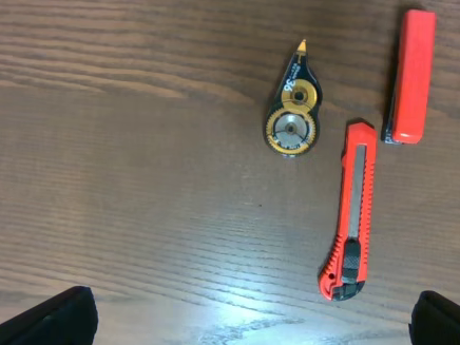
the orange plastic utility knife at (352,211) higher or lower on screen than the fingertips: Higher.
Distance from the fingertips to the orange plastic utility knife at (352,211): 8.1 inches.
